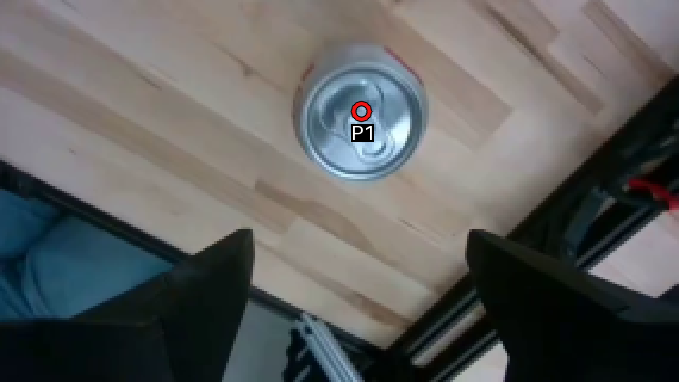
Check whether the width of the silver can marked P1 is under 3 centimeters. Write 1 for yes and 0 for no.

0

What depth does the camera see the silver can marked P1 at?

approximately 14.9 centimeters

